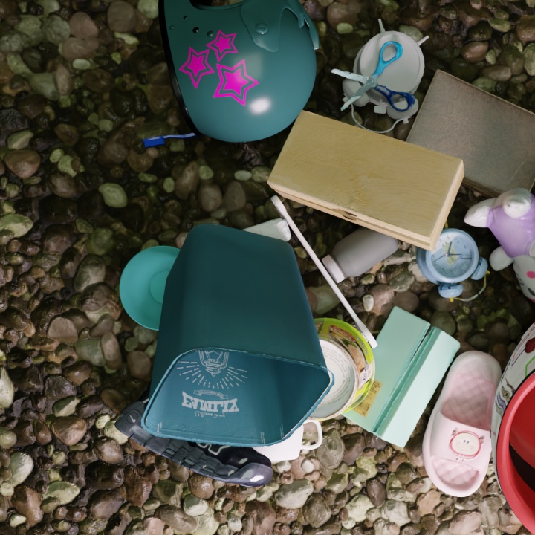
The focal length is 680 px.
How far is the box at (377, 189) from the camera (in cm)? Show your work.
Edge pixels: (282, 146), (451, 207)
Real span across the line of sight ~ 25.4 cm
Span in the image = sqrt((451 - 282)**2 + (207 - 146)**2) = 180 px
Distance from the camera = focal length * real span / span in the image = 680 * 25.4 / 180 = 96.0 cm
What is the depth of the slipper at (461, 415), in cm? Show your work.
Edge pixels: (473, 350), (448, 495)
Real span across the line of sight ~ 22.3 cm
Span in the image = sqrt((473 - 448)**2 + (495 - 350)**2) = 147 px
Distance from the camera = focal length * real span / span in the image = 680 * 22.3 / 147 = 103.2 cm
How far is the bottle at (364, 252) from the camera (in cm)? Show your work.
Edge pixels: (334, 281), (395, 238)
Real span across the line of sight ~ 11.1 cm
Span in the image = sqrt((395 - 334)**2 + (281 - 238)**2) = 75 px
Distance from the camera = focal length * real span / span in the image = 680 * 11.1 / 75 = 100.6 cm
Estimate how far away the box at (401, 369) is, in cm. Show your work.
Edge pixels: (429, 322), (369, 432)
Real span across the line of sight ~ 19.0 cm
Span in the image = sqrt((429 - 369)**2 + (432 - 322)**2) = 125 px
Distance from the camera = focal length * real span / span in the image = 680 * 19.0 / 125 = 103.4 cm
